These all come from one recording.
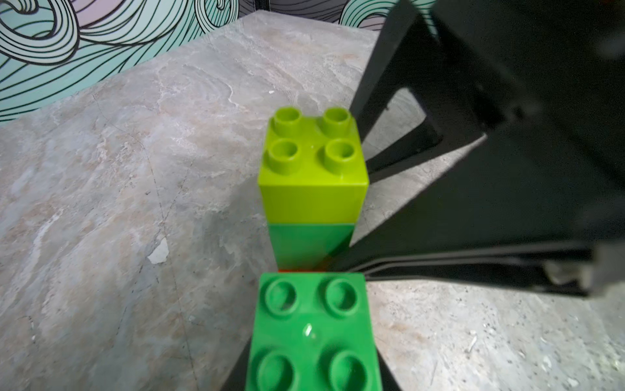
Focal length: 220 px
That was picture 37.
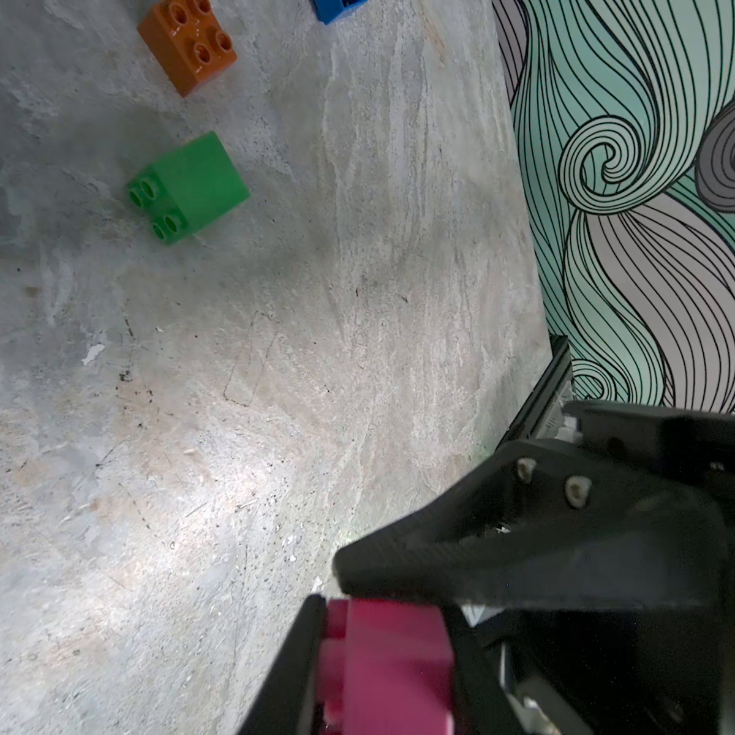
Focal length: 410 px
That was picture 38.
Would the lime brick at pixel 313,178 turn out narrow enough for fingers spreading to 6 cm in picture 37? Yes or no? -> Yes
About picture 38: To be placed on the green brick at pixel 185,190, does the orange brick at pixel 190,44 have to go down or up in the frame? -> down
